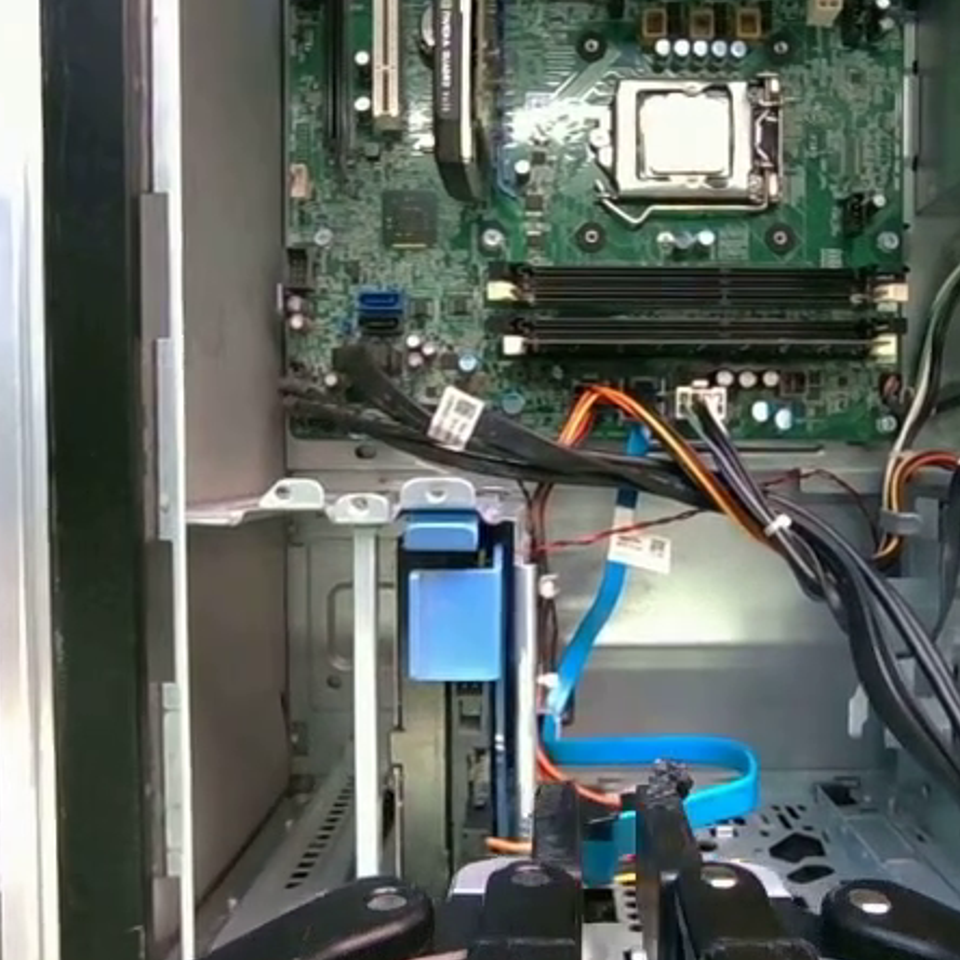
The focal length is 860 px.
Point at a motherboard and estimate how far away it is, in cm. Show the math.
Pixel: (580, 169)
Opposite edges: (288, 198), (902, 198)
Size in pixels = 902 − 288 = 614 px
Real size ≈ 24.2 cm
Distance = focal length × real size / size in pixels = 860 × 24.2 / 614 = 33.9 cm
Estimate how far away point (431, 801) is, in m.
0.208
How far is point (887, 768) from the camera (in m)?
0.361
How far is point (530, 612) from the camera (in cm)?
21.3
